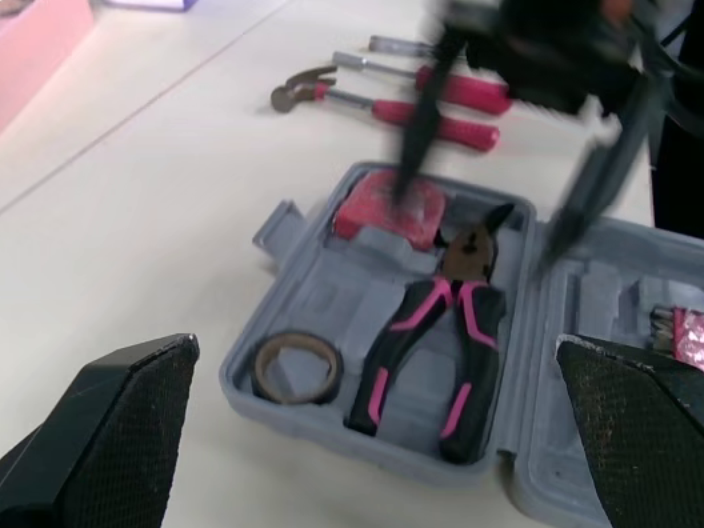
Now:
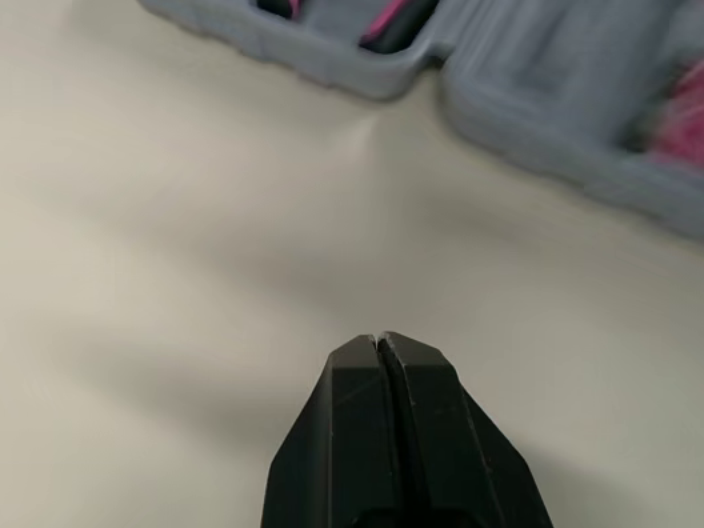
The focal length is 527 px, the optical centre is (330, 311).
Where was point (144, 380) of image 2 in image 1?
out of view
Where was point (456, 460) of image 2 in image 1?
on the gripper
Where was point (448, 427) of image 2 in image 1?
on the gripper
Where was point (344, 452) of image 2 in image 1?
on the gripper
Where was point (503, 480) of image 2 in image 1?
on the gripper
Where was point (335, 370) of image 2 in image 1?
on the gripper
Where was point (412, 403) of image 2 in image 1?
on the gripper
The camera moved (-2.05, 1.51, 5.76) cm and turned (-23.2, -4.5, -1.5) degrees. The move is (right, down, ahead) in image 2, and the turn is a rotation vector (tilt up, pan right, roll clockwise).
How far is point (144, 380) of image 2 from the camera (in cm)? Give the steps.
In image 1: out of view, so can't triangulate
Depth by eye ≈ 14.2 cm
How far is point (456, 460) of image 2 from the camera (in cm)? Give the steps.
In image 1: it moves with the camera, so can't triangulate
Depth by eye ≈ 6.1 cm
